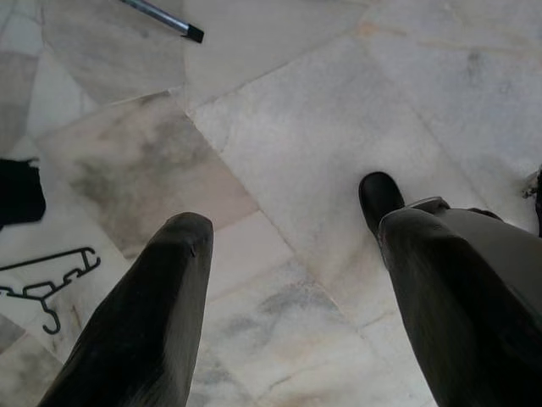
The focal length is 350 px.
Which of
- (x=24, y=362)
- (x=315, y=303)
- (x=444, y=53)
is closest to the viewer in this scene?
(x=444, y=53)

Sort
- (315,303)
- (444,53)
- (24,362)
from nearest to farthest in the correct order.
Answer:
(444,53), (315,303), (24,362)

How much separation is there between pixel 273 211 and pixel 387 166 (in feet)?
0.728

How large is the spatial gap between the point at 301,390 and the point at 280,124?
0.527 meters

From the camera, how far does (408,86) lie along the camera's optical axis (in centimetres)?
58.7

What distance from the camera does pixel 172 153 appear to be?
66.8 cm

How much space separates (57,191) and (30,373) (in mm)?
468

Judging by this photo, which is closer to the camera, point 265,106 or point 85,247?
point 265,106

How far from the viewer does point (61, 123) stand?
27.77 inches

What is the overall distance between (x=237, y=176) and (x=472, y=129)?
0.419 m

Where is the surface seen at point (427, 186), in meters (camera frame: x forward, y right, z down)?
(0.602, 0.266, -0.028)

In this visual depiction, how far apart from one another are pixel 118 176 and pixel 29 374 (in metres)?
0.564

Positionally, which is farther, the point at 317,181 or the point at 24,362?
the point at 24,362

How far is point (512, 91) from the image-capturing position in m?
0.563

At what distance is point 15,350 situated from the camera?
82.9 cm

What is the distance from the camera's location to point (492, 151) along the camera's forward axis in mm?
578

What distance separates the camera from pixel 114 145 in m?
0.688

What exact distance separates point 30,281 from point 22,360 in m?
0.215

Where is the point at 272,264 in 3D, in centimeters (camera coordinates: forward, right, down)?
(66.3, -0.6, 11.8)

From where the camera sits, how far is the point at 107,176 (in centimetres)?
70.2

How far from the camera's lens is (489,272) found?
0.063 meters

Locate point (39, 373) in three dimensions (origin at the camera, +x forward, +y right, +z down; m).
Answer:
(0.825, -0.571, 0.412)
